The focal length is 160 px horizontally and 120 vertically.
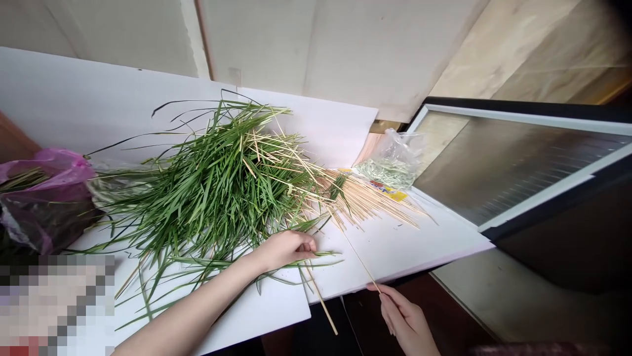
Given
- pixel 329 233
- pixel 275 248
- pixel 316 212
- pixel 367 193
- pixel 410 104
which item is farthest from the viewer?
pixel 410 104

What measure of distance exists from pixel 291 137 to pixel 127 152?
58.0cm

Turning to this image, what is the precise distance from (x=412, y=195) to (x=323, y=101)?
1.972 feet

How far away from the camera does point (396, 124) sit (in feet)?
2.679

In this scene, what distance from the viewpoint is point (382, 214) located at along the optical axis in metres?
0.510

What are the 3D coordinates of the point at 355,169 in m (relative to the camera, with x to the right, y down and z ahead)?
(0.235, -0.073, 0.816)

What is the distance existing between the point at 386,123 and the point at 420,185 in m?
0.455

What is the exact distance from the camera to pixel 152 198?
383 millimetres

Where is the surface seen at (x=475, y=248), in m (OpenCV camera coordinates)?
(0.463, 0.251, 0.439)

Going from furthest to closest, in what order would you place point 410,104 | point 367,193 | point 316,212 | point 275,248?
1. point 410,104
2. point 367,193
3. point 316,212
4. point 275,248

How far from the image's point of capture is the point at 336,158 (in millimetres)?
765

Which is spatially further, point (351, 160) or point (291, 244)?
point (351, 160)

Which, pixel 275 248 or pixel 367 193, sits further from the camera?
pixel 367 193

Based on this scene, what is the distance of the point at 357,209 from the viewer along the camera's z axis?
20.17 inches

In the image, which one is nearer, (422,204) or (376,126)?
(422,204)

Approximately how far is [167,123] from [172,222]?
1.164 ft

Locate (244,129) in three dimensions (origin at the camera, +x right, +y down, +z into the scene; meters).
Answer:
(-0.174, -0.183, 0.422)

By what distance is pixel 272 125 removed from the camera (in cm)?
54.4

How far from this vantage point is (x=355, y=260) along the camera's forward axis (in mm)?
347

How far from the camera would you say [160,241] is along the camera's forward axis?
1.045 feet

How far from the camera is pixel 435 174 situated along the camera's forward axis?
0.720 meters

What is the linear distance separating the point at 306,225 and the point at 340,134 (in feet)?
1.666

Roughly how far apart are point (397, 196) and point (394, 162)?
18.6cm
